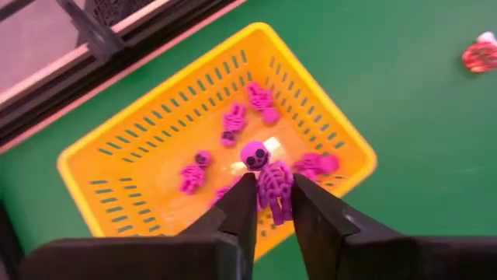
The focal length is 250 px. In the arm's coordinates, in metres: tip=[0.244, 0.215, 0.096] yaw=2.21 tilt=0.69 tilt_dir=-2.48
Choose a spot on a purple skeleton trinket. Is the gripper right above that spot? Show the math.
Purple skeleton trinket: pixel (192, 172)
Going straight down, the gripper lands at: (274, 186)
Offset right in the image ≈ -0.058 m
Offset up in the image ≈ 0.026 m
Image right, in the arm's axes = (cos(yaw), sin(yaw)) = (cos(2.21), sin(2.21)) = (-0.597, 0.803)
Image up, in the arm's axes = (-sin(yaw), cos(yaw)) = (-0.803, -0.597)
Move = offset right · image right + offset up · image up = -0.058 · (-0.597, 0.803) + 0.026 · (-0.803, -0.597) = (0.014, -0.062) m
New position = tip + move = (0.244, 0.215) + (0.014, -0.062) = (0.258, 0.153) m
Length of the move = √(0.014² + (-0.062)²) = 0.064 m
Lined up (within 0.02 m)? 0.064 ≥ 0.02, so no
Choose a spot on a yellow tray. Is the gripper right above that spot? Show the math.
Yellow tray: pixel (119, 166)
Going straight down, the gripper lands at: (274, 186)
Offset right in the image ≈ -0.111 m
Offset up in the image ≈ 0.028 m
Image right, in the arm's axes = (cos(yaw), sin(yaw)) = (cos(2.21), sin(2.21)) = (-0.597, 0.803)
Image up, in the arm's axes = (-sin(yaw), cos(yaw)) = (-0.803, -0.597)
Move = offset right · image right + offset up · image up = -0.111 · (-0.597, 0.803) + 0.028 · (-0.803, -0.597) = (0.044, -0.106) m
New position = tip + move = (0.244, 0.215) + (0.044, -0.106) = (0.288, 0.109) m
Length of the move = √(0.044² + (-0.106)²) = 0.115 m
Lined up (within 0.02 m)? 0.115 ≥ 0.02, so no
